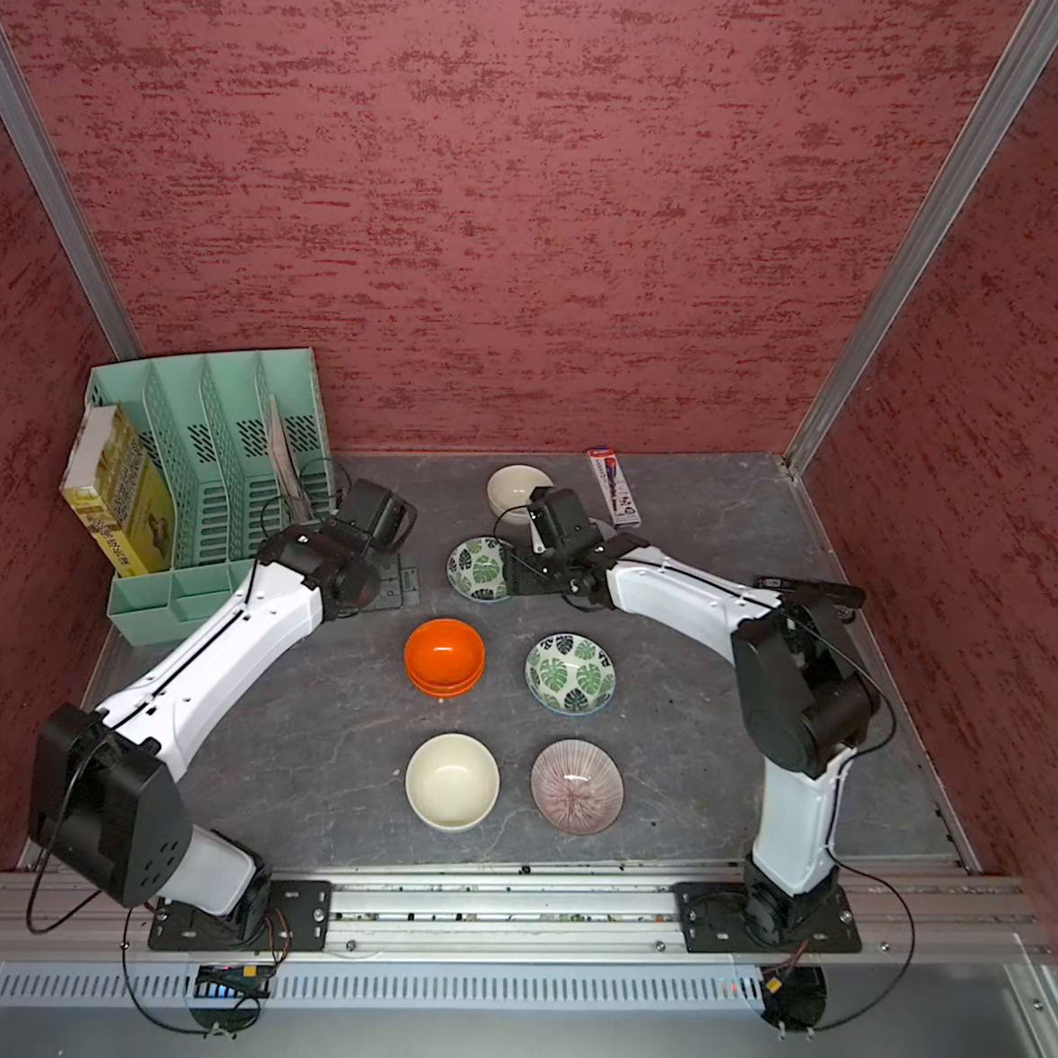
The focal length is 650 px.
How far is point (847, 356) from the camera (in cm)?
106.8
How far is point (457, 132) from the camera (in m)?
0.822
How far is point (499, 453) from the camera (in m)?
1.256
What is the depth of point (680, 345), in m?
1.085
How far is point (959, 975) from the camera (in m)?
0.769
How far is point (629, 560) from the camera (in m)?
0.687
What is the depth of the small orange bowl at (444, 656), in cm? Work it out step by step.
Edge pixels: (404, 656), (483, 656)
Actual size ≈ 11.2 cm
Size in pixels = 483 - 404 = 79 px
Depth = focal length · actual size / size in pixels = 650 · 11.2 / 79 = 92.2 cm
